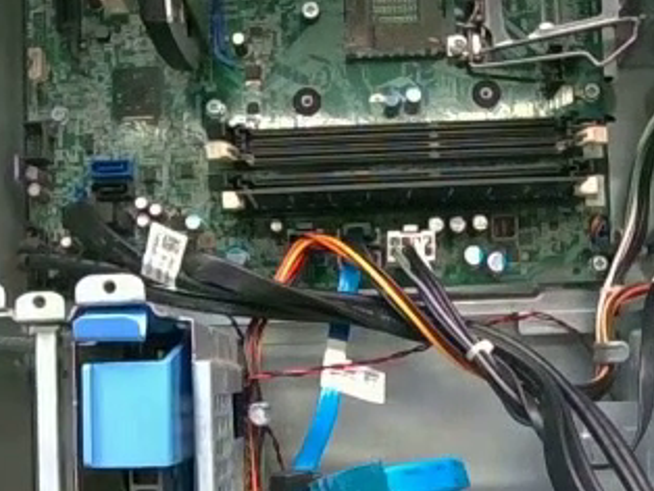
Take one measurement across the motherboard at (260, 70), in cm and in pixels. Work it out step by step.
Actual span: about 24.2 cm
Endpoints: (28, 70), (607, 70)
Span in the image = 607 - 28 = 579 px
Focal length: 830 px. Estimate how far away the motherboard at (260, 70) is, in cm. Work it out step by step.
Distance = focal length * actual span / span in the image = 830 * 24.2 / 579 = 34.7 cm
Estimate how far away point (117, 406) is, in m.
0.204
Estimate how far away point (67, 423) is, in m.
0.214
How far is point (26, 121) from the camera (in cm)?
34.8
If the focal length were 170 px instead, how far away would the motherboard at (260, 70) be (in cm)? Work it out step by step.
Distance = focal length * actual span / span in the image = 170 * 24.2 / 579 = 7.1 cm
